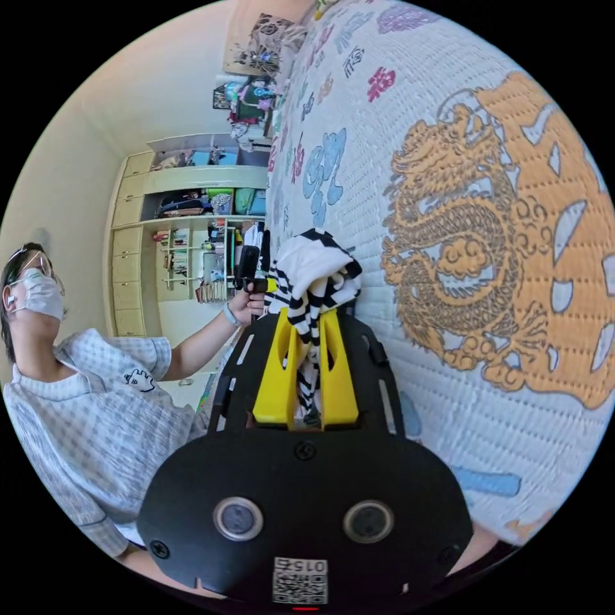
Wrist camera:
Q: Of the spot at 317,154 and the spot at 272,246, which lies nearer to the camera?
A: Checking the spot at 317,154 against the spot at 272,246, the one with less depth is the spot at 317,154.
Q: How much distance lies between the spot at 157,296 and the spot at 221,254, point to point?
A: The estimated distance from the spot at 221,254 to the spot at 157,296 is 1.54 meters.
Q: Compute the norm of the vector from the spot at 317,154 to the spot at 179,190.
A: The distance separating the spot at 317,154 and the spot at 179,190 is roughly 3.24 meters.
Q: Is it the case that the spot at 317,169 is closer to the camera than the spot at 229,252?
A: Yep
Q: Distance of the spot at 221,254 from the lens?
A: The camera's distance to the spot at 221,254 comes out to 2.53 meters.
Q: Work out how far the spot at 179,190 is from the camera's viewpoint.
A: Along the camera's viewing axis, the spot at 179,190 is 2.05 meters out.
